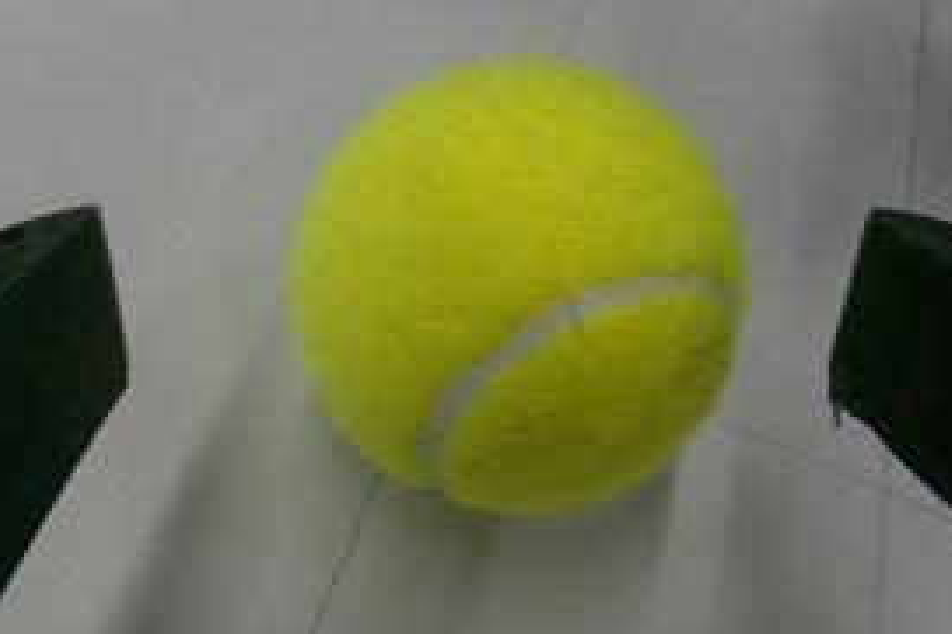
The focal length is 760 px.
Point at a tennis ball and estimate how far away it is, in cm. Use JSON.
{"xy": [519, 264], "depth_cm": 8.4}
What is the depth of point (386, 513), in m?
0.129
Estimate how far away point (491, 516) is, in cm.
13.2
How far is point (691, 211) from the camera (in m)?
0.091
